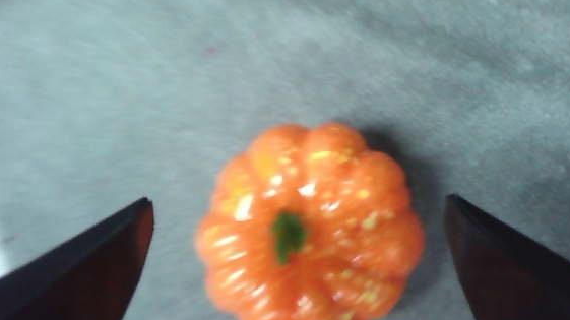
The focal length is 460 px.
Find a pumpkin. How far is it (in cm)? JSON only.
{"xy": [310, 233], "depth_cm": 15.5}
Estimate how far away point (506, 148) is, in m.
0.20
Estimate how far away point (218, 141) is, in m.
0.23
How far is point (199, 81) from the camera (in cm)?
23.5
